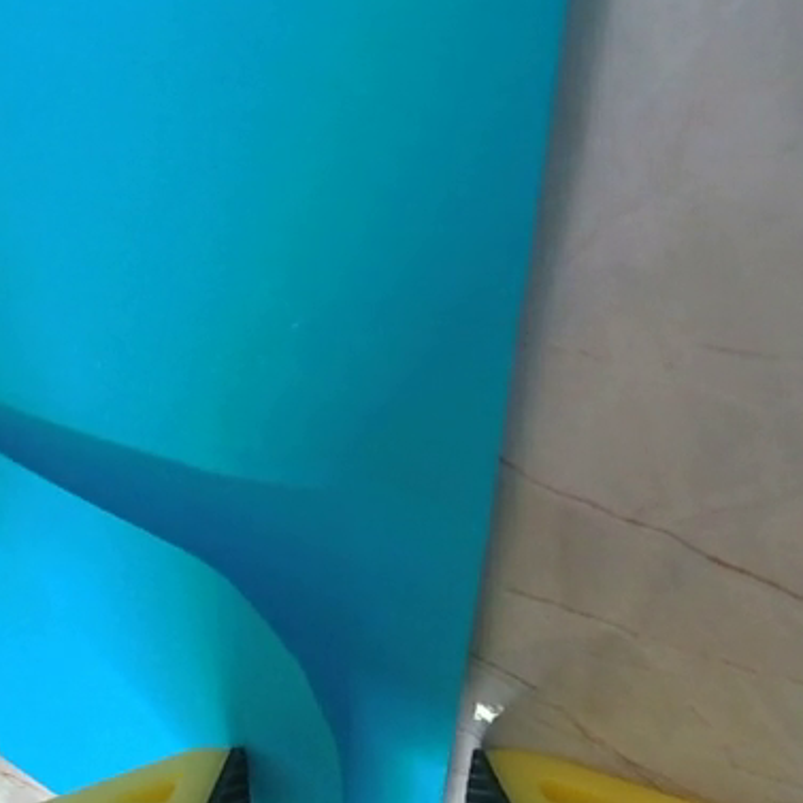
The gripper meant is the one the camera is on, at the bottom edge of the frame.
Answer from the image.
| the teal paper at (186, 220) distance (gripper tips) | 6.3 cm |
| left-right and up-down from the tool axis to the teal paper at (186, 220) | left 1.6 cm, then up 5.9 cm |
